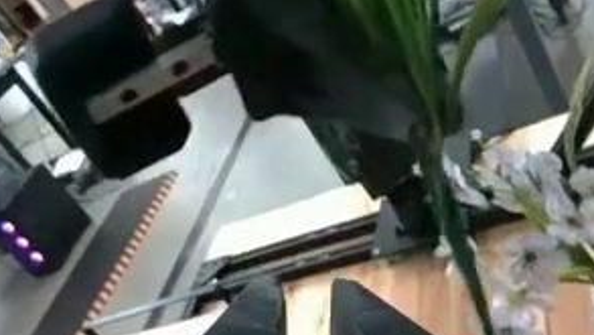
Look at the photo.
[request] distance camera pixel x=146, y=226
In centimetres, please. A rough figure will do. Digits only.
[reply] 351
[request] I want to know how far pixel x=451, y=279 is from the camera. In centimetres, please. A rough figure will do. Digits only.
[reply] 76
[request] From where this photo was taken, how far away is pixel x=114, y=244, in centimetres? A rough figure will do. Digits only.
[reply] 356
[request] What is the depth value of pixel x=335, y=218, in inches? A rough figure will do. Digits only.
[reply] 39
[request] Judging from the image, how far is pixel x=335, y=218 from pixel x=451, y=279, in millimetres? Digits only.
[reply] 255
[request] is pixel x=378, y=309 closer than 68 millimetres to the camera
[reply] nope
